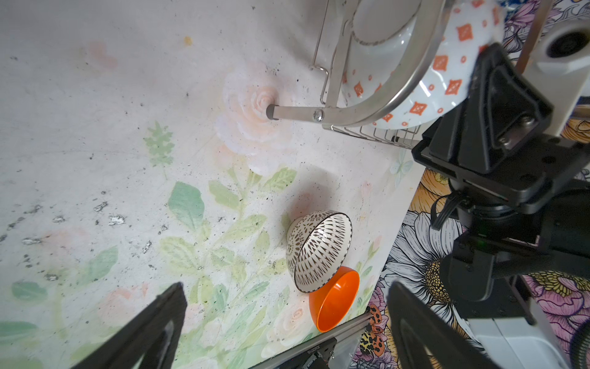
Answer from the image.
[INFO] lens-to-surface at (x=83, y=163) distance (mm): 152
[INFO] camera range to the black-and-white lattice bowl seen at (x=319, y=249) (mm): 336
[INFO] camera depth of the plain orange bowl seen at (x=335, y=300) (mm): 396
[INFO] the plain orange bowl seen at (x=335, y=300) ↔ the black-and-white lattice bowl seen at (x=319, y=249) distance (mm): 132
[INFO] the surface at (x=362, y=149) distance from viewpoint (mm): 371
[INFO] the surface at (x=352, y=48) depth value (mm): 160
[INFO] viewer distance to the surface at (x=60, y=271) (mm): 163
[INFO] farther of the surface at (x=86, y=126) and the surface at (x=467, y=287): surface at (x=467, y=287)
